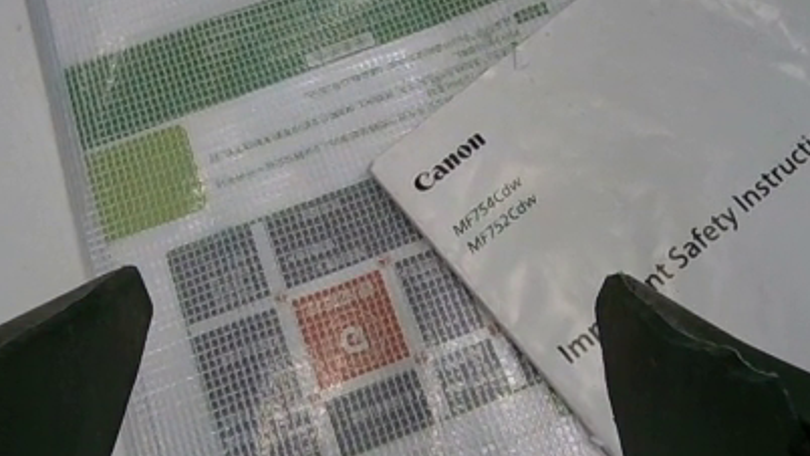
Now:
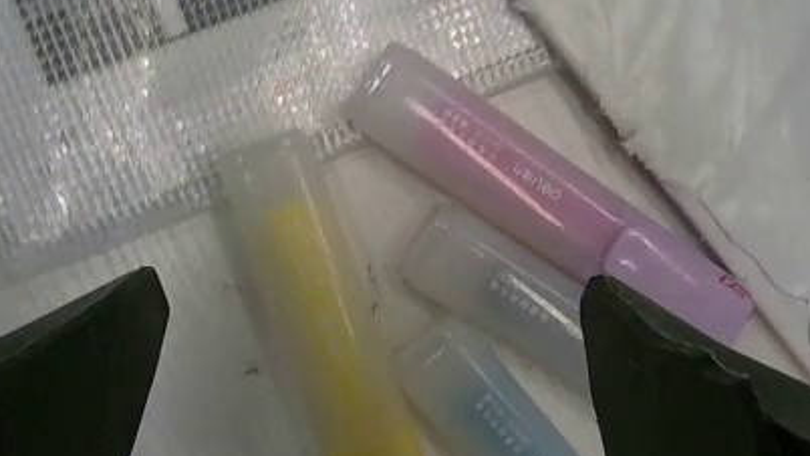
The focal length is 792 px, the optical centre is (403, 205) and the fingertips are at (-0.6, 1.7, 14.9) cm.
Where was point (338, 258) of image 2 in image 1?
out of view
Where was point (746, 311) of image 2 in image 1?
out of view
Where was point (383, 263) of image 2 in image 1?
out of view
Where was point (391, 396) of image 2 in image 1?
out of view
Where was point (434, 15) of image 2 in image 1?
[528, 446]
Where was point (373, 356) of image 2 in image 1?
out of view
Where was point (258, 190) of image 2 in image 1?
out of view
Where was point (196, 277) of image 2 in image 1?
out of view
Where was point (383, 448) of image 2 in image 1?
out of view
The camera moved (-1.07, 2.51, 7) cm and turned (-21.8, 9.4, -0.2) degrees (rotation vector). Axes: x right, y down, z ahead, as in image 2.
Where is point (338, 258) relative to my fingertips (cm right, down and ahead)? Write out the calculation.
In image 1: out of view, so can't triangulate
Estimated depth ≈ 19.5 cm
Right of the camera = (x − centre x) × depth / focal length = (338 − 403) × 19.5 / 792 = -1.6 cm
Down from the camera = (y − centre y) × depth / focal length = (258 − 205) × 19.5 / 792 = 1.3 cm
Offset = (right, down, depth) − fingertips = (-1.6, 1.3, 19.5) − (-0.6, 1.7, 14.9) = (-1.0, -0.4, 4.6) cm
If I closed now, would that point be between the fingertips? no
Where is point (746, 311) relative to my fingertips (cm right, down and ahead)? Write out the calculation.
In image 1: out of view, so can't triangulate
Estimated depth ≈ 20.1 cm
Right of the camera = (x − centre x) × depth / focal length = (746 − 403) × 20.1 / 792 = 8.7 cm
Down from the camera = (y − centre y) × depth / focal length = (311 − 205) × 20.1 / 792 = 2.7 cm
Offset = (right, down, depth) − fingertips = (8.7, 2.7, 20.1) − (-0.6, 1.7, 14.9) = (9.3, 1.0, 5.2) cm
If I closed now, would that point be between the fingertips? no
